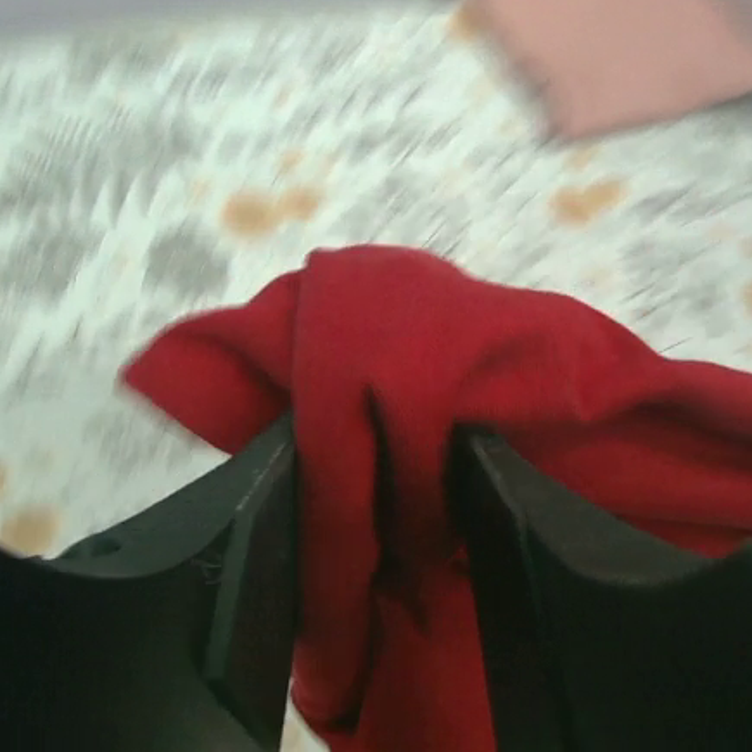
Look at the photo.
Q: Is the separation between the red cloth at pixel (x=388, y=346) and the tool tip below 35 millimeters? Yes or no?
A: yes
